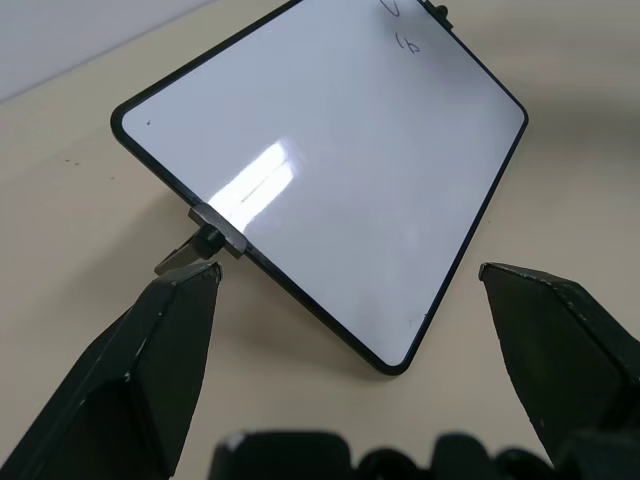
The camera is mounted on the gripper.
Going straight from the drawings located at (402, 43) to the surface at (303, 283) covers 8.3 inches.
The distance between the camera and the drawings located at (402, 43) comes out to 11.8 inches.
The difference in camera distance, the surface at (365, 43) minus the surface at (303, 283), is 3.1 inches.
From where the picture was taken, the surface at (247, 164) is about 8.2 inches away.
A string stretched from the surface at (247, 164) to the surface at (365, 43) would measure 5.7 inches.
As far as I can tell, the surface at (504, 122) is 12.8 inches from the camera.
